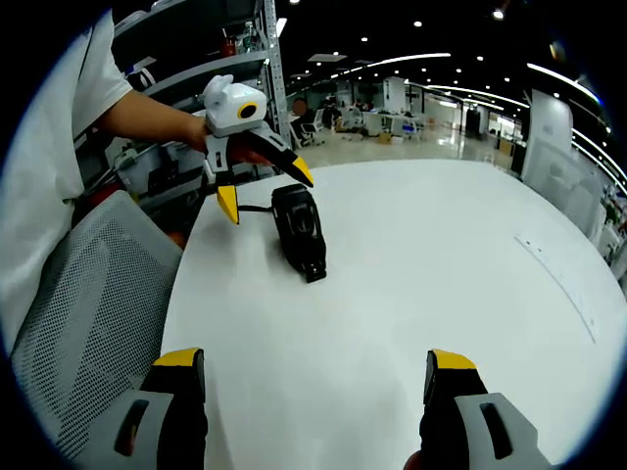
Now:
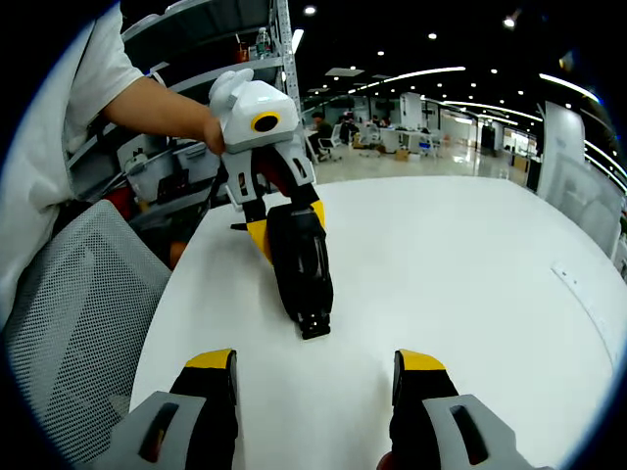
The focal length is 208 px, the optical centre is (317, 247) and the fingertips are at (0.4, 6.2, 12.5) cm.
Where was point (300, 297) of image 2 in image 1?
[303, 252]
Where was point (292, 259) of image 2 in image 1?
[295, 223]
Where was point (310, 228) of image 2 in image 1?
[306, 201]
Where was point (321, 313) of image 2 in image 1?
[319, 262]
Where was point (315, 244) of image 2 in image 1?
[311, 211]
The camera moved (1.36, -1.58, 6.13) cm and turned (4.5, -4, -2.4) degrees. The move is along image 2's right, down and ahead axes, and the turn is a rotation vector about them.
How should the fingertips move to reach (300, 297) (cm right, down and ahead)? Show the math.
Same point in image 1: (303, 252)
Lens distortion: small
With the camera's turn undone = (303, 252) rotated by (-4.5, 4, 2.4) degrees = (317, 268)
Parallax in y = 268 − 297 = -29 px
Pixels from centre = 268 − 247 = 21 px
Depth = (focal length × move down − pixels from centre × move ahead) ÷ parallax = (208 × (-1.58) − 21 × 6.13) ÷ (-29) = (-328.64 − 128.73) ÷ (-29) = -457.37 ÷ (-29) = 15.8 cm
Right of the camera = (x − centre x) × depth ÷ focal length = (300 − 317) × 15.8 ÷ 208 = -1.3 cm
Down from the camera = (y − centre y) × depth ÷ focal length = (297 − 247) × 15.8 ÷ 208 = 3.8 cm
Offset = (right, down, depth) − fingertips = (-1.3, 3.8, 15.8) − (0.4, 6.2, 12.5) = (-1.7, -2.4, 3.3) cm
Between the fingers? no
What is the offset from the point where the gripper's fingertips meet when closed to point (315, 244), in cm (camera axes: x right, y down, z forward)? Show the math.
Same point in image 1: (311, 211)
Lens distortion: too large to triangulate
Estimated depth ≈ 16.7 cm
Right of the camera = (x − centre x) × depth ÷ focal length = (315 − 317) × 16.7 ÷ 208 = -0.2 cm
Down from the camera = (y − centre y) × depth ÷ focal length = (244 − 247) × 16.7 ÷ 208 = -0.2 cm
Offset = (right, down, depth) − fingertips = (-0.2, -0.2, 16.7) − (0.4, 6.2, 12.5) = (-0.6, -6.4, 4.2) cm
Between the fingers? no
